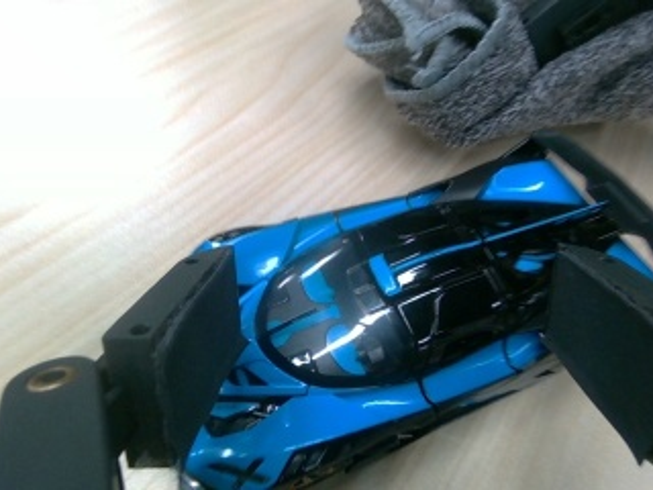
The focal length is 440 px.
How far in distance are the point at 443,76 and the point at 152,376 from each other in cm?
12.7

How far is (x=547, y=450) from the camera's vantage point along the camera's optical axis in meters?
0.12

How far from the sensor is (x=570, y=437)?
0.12 metres

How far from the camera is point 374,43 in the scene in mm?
160

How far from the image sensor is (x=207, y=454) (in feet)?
0.29

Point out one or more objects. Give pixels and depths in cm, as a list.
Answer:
- glossy blue-and-black toy car (398, 315): 10.5 cm

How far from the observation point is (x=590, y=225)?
4.79 inches

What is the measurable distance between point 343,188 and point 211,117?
6.5 cm

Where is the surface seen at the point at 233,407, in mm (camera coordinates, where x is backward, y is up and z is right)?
(-92, -33, -19)

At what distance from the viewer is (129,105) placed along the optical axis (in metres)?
0.19

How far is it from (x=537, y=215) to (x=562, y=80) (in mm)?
56

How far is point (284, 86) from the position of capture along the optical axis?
200 millimetres

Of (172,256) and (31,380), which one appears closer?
(31,380)

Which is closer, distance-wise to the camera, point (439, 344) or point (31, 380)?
point (31, 380)

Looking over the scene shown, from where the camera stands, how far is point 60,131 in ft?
0.57

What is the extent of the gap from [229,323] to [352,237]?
0.04 m

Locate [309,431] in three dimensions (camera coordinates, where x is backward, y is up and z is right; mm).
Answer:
(-96, -40, -4)

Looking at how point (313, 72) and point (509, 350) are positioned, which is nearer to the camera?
point (509, 350)
